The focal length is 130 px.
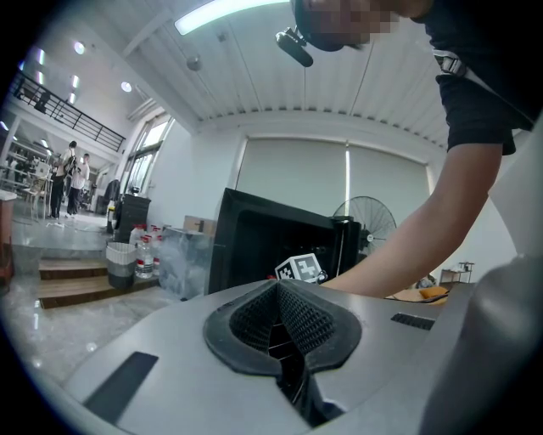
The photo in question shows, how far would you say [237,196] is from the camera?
0.242m

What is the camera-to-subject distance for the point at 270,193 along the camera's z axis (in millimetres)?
1932

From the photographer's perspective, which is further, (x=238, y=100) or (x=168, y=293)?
(x=238, y=100)

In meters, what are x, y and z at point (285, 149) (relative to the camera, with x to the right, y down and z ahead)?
(0.183, -1.112, 1.988)

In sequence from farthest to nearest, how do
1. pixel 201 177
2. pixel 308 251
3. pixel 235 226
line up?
pixel 201 177
pixel 308 251
pixel 235 226

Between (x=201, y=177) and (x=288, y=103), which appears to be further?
(x=201, y=177)

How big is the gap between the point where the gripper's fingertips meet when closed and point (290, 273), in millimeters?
170

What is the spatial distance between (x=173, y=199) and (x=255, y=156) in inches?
67.55

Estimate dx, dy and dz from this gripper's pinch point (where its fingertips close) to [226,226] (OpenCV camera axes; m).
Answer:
(-0.096, -0.034, 0.119)

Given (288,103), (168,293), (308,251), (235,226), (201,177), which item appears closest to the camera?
(235,226)

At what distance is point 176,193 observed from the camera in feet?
6.672

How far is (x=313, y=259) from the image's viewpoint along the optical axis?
281 millimetres

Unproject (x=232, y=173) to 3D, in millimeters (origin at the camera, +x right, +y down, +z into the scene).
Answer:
(-659, -671, 1930)

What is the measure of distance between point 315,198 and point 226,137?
1.870 m

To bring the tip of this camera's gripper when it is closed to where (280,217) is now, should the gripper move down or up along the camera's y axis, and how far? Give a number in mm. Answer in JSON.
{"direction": "up", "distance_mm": 51}

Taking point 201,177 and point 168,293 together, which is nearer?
point 168,293

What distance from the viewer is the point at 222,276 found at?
0.216 m

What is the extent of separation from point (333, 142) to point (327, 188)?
844mm

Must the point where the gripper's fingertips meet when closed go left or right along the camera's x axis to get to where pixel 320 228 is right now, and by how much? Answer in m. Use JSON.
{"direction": "right", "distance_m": 0.124}

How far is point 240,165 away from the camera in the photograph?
82.22 inches

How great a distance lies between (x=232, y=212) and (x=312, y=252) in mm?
297

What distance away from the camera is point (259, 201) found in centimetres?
26.4

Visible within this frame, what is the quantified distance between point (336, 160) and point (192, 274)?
2541mm

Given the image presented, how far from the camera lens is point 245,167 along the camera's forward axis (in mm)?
2070

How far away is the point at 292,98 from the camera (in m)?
1.529

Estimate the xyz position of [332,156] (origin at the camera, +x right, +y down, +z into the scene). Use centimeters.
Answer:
(91.6, -94.2, 183.6)

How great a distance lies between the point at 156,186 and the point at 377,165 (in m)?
4.301
